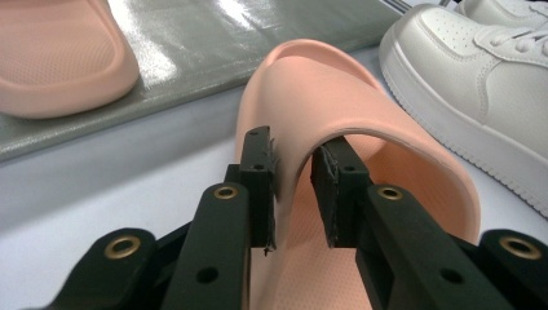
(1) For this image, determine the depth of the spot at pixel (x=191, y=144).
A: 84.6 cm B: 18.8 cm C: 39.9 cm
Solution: B
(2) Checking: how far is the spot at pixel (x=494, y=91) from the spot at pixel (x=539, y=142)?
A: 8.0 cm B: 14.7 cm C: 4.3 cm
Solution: C
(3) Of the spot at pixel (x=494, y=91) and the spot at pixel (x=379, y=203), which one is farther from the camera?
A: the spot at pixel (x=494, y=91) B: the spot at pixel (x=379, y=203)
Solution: A
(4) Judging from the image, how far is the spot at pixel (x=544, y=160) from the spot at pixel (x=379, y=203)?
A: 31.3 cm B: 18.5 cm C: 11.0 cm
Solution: B
